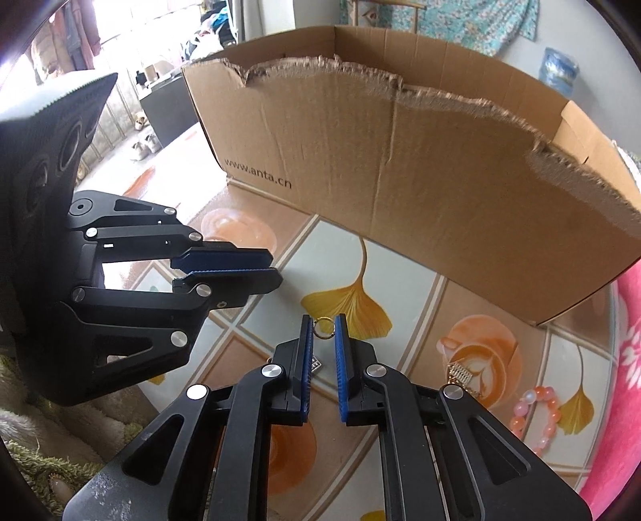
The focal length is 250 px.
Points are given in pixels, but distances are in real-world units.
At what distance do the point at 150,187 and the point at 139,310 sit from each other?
21.0 cm

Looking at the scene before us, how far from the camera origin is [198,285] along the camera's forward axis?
0.339ft

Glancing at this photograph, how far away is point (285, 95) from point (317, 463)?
0.184 metres

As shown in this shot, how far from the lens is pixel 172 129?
1024 millimetres

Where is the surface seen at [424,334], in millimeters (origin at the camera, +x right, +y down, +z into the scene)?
(55, 41, 129)

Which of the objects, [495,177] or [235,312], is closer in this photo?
[495,177]

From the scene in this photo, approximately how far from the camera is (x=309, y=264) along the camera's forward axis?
0.511ft

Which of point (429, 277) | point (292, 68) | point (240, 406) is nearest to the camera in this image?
point (240, 406)

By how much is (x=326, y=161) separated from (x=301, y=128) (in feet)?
0.074

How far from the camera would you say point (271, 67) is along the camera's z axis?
0.086 m

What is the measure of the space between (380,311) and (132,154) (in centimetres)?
176.9

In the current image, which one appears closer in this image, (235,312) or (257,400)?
(257,400)

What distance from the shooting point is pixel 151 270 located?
6.29 inches

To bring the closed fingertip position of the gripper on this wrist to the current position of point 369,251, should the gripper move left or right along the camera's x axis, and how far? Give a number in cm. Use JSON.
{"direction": "right", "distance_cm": 2.6}

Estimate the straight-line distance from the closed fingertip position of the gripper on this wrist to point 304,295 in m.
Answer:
0.028

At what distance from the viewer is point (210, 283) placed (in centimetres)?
11.0

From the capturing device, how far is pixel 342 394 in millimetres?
74

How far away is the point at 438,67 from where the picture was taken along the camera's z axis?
0.619ft

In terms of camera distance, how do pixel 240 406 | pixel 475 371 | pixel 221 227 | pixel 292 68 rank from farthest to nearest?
1. pixel 221 227
2. pixel 475 371
3. pixel 292 68
4. pixel 240 406

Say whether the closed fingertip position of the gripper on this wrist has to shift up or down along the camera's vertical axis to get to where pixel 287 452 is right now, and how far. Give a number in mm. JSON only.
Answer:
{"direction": "down", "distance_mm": 62}

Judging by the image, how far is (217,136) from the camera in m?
0.161

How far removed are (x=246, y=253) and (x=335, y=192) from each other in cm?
6.3

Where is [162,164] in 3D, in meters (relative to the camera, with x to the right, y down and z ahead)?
(-0.202, -0.122, 0.235)

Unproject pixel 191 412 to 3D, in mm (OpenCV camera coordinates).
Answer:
(-40, 44, 55)

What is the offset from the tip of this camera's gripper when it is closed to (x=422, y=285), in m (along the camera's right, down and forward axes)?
(0.058, -0.023, 0.015)

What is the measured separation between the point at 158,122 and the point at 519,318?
1533mm

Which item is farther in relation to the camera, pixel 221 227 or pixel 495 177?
pixel 221 227
